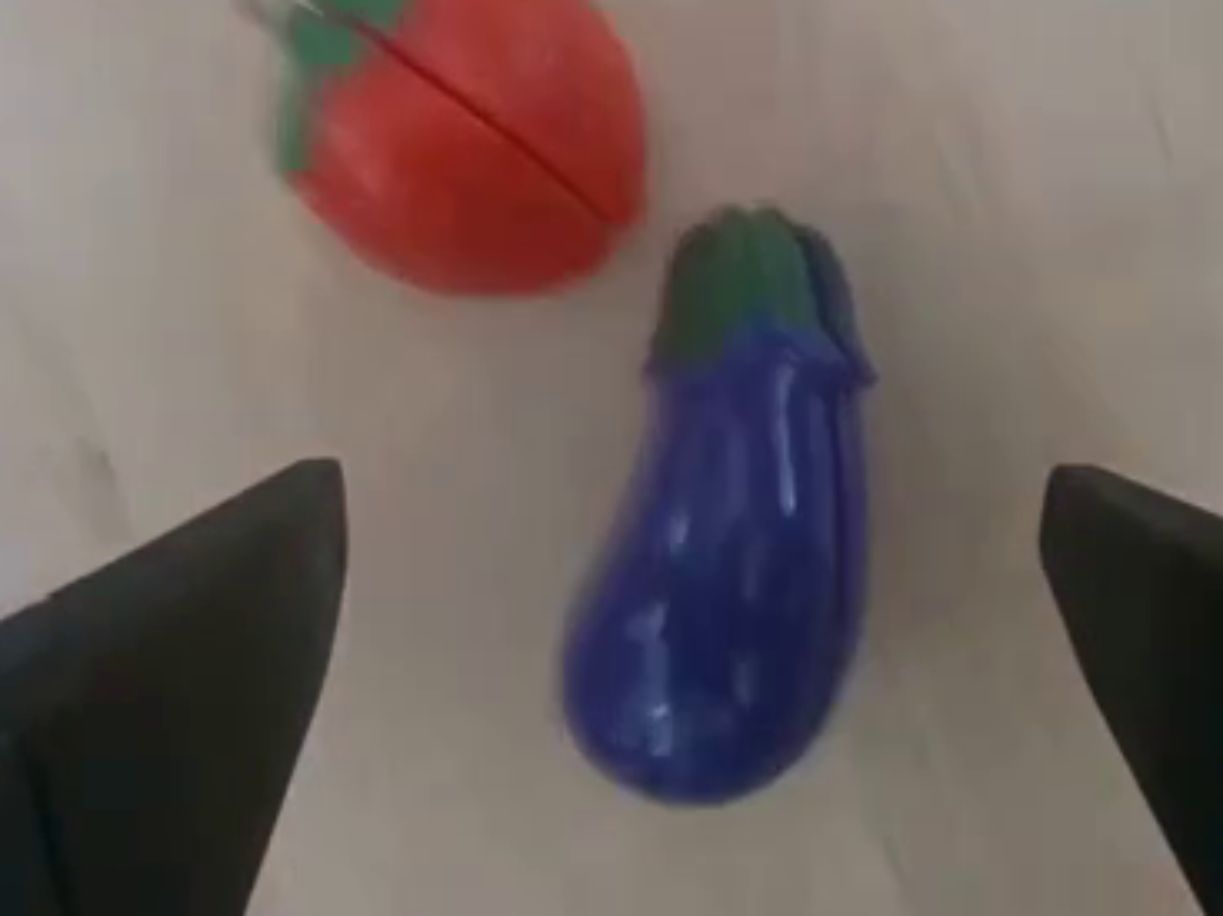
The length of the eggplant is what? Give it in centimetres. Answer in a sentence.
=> It measures roughly 6.9 cm.
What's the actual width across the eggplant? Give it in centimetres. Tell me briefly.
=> 2.8 cm or so.
